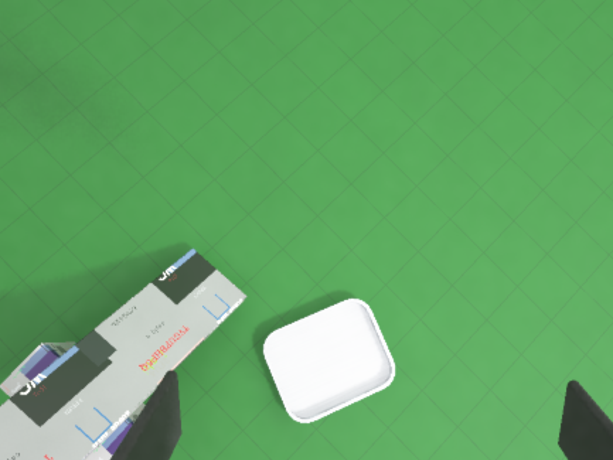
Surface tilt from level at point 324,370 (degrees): 0 deg
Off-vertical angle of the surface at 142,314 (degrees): 61 deg
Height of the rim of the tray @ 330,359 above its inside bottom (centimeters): 0.8 cm
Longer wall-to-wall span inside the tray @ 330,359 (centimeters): 7.4 cm
